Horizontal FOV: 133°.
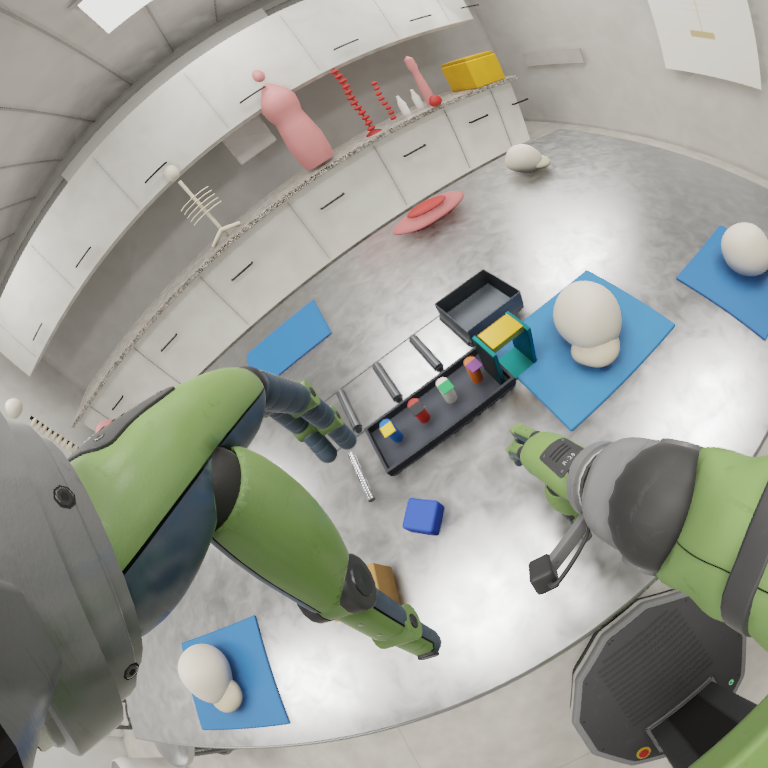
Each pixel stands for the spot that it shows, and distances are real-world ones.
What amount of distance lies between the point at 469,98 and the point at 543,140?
219.9cm

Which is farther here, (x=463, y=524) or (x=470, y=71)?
(x=470, y=71)

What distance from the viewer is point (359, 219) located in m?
3.074

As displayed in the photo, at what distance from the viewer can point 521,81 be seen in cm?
313.1

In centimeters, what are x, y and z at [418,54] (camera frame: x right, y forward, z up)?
(45.4, 281.3, 433.4)

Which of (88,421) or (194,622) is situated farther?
(88,421)

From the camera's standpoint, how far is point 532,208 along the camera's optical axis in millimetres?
961

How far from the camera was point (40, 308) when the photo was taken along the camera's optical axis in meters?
2.103

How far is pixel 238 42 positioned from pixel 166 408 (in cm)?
356.1

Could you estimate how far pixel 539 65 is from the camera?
263.0 cm

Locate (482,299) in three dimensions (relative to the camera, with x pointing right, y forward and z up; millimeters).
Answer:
(259, 829, 222)

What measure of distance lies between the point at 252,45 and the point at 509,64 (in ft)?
12.124

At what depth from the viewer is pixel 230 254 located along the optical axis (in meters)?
2.771

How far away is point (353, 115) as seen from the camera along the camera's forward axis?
3185 millimetres

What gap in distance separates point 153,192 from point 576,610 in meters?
3.657

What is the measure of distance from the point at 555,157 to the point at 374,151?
2166mm

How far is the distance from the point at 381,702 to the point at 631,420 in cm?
68.3

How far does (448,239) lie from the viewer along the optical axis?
107.0 cm

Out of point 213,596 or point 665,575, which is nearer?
point 665,575

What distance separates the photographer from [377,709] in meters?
0.391

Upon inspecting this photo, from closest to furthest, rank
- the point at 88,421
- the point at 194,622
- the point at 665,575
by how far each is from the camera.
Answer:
the point at 665,575, the point at 194,622, the point at 88,421

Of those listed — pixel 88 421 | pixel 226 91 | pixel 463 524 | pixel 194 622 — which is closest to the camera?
pixel 463 524

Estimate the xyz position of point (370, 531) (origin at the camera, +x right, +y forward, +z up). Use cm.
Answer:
(-2.7, 62.1, -29.6)
